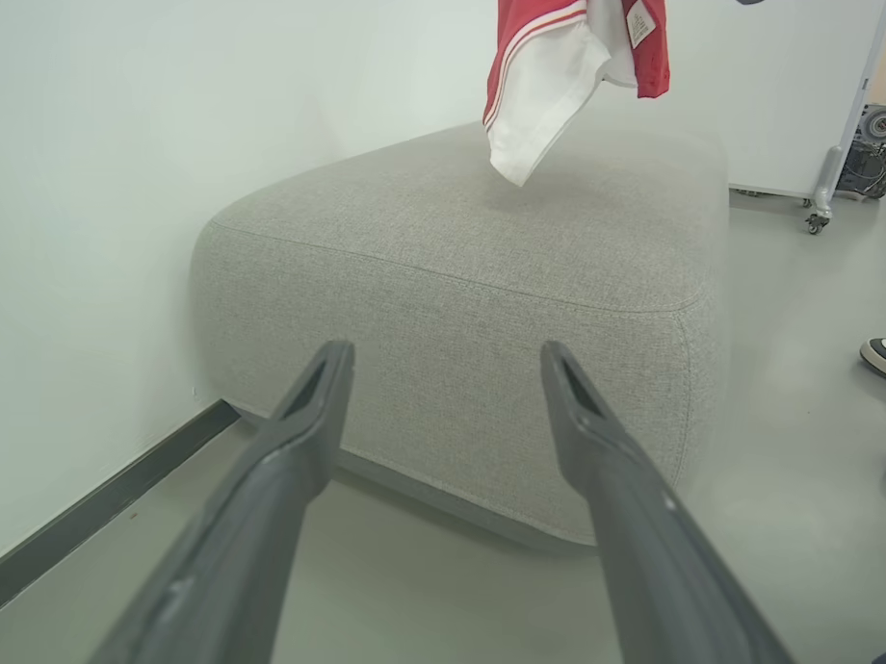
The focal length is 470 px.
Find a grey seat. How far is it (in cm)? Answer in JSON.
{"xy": [459, 261], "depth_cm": 39.1}
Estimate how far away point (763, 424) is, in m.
0.720
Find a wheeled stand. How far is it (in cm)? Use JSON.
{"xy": [834, 135], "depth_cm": 145.7}
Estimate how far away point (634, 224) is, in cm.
42.3
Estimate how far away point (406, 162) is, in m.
0.579
